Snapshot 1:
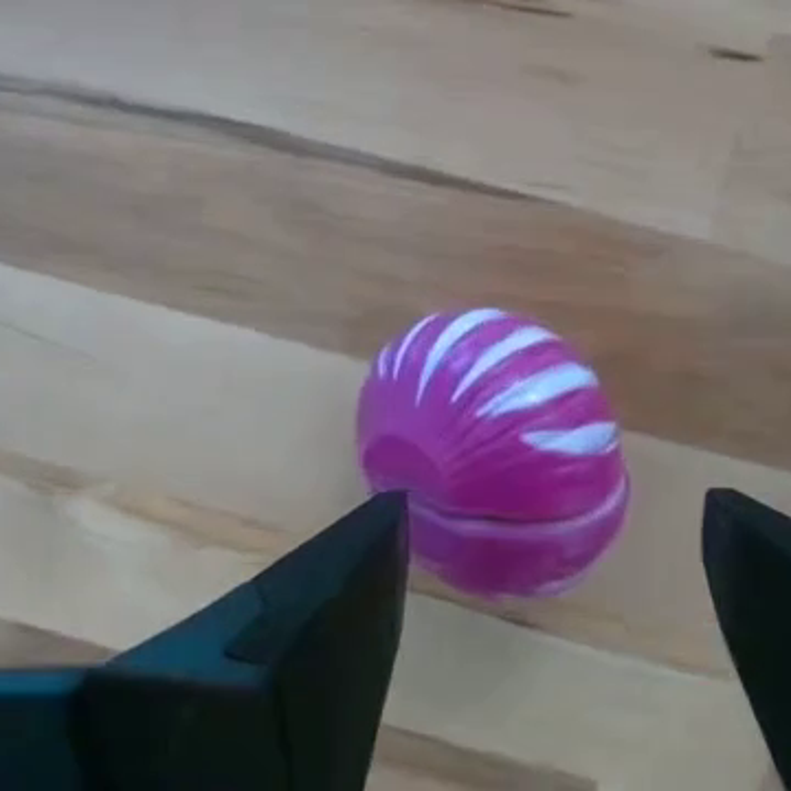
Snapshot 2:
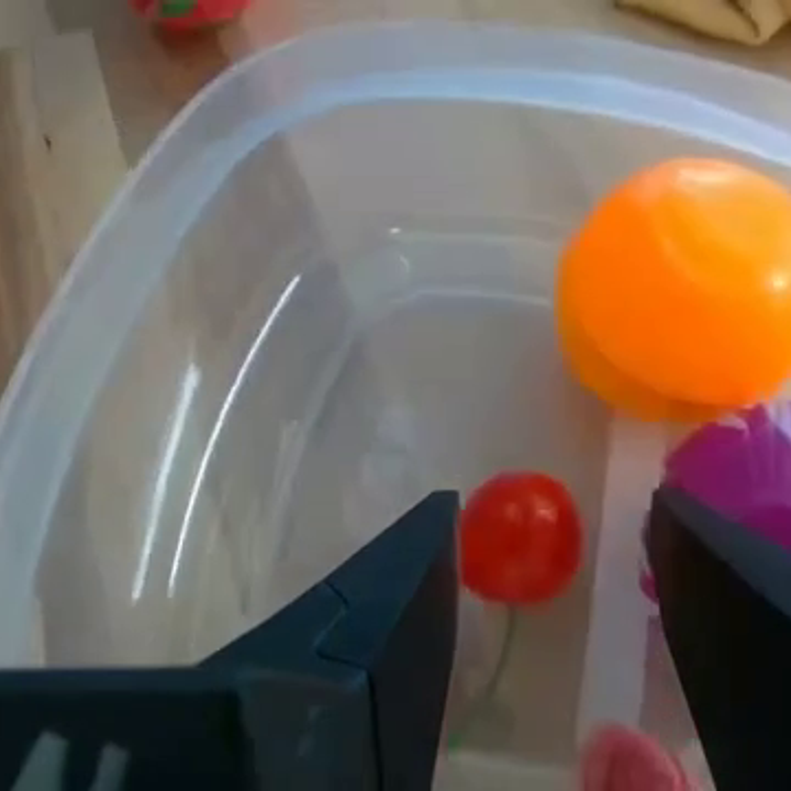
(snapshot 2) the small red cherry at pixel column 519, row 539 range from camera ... 130 millimetres.
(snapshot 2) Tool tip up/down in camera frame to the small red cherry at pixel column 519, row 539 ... Down.
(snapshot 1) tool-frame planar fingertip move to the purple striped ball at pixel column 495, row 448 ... 11 millimetres to the left; 8 millimetres up.
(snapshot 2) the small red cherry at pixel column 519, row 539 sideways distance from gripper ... 6 millimetres to the left.
